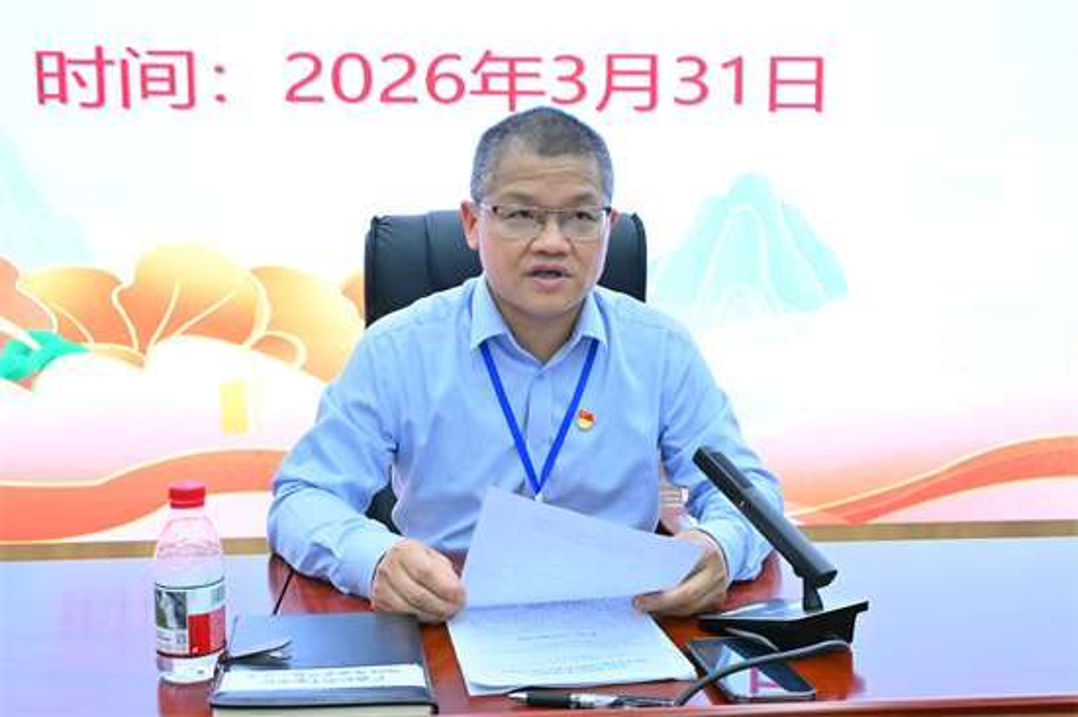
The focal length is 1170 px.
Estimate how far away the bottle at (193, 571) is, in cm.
104.6
